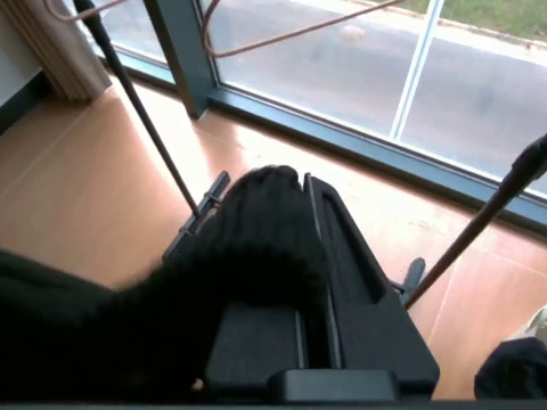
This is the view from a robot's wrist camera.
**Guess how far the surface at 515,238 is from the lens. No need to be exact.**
1.2 meters

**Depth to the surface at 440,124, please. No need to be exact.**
1.2 meters

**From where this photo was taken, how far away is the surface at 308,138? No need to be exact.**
1.5 meters

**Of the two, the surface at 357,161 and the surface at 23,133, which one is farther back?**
the surface at 23,133

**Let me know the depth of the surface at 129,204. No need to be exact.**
1.4 meters

